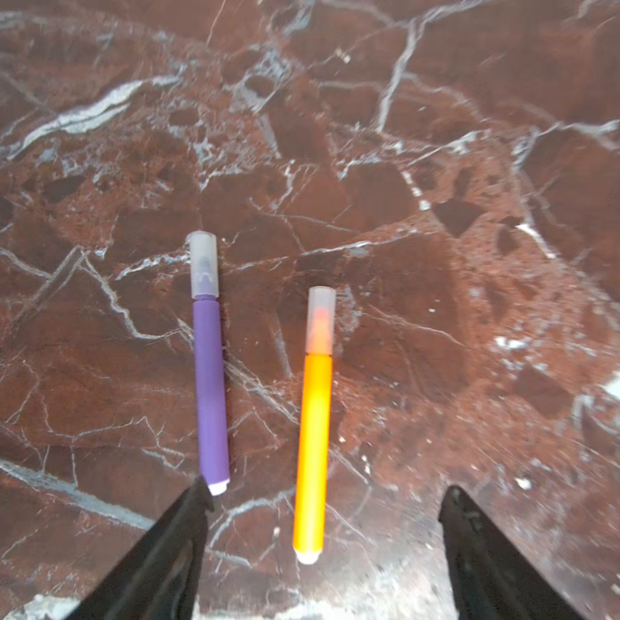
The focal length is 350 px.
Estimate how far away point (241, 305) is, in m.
0.209
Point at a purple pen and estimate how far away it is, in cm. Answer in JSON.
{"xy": [210, 380], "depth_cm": 19.1}
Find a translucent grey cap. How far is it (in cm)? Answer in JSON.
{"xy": [199, 239], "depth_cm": 20.4}
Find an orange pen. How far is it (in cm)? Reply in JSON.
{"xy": [316, 394], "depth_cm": 18.6}
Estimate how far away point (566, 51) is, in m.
0.229
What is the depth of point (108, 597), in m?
0.062
